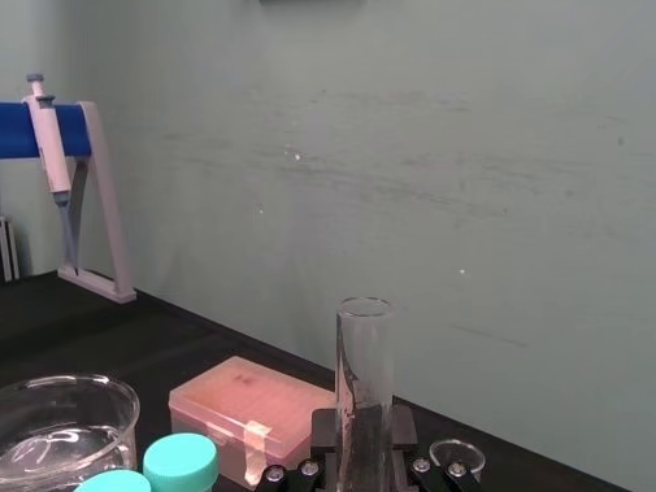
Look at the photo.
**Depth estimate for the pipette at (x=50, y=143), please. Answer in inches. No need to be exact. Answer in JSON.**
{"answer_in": 25}

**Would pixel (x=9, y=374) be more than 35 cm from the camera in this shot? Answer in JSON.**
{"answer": true}

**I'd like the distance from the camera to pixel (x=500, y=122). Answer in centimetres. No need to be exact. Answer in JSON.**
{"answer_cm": 69}

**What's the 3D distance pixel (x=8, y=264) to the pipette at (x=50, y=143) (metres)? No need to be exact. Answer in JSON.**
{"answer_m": 1.16}

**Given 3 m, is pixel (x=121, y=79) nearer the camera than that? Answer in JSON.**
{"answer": true}

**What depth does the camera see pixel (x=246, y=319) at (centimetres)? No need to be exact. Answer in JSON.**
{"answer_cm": 108}

